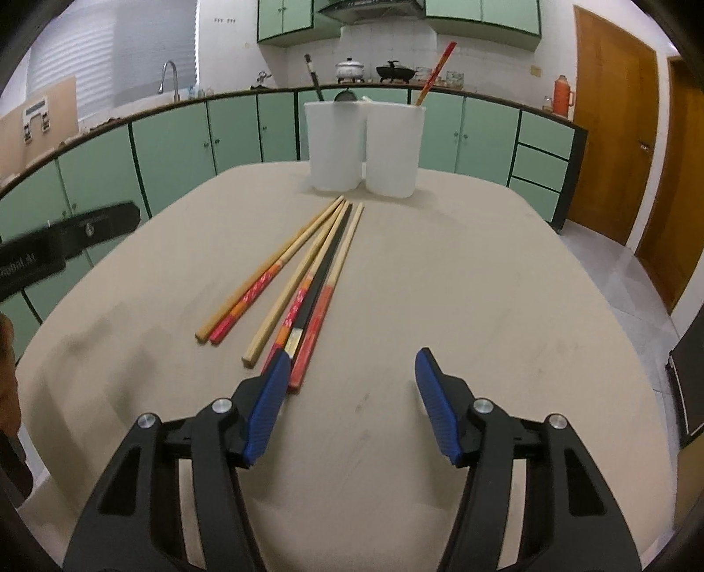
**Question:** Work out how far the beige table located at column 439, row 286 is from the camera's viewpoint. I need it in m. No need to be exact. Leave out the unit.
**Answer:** 0.19

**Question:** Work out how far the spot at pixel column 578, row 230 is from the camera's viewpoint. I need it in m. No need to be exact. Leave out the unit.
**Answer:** 1.56

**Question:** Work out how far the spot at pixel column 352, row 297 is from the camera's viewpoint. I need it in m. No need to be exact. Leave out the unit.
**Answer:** 0.18

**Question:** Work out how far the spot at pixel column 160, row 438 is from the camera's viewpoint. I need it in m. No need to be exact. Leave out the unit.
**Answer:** 0.06

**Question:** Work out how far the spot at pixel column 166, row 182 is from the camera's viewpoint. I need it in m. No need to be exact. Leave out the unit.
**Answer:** 1.14

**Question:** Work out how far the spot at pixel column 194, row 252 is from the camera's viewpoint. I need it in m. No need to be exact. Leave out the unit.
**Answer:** 0.23

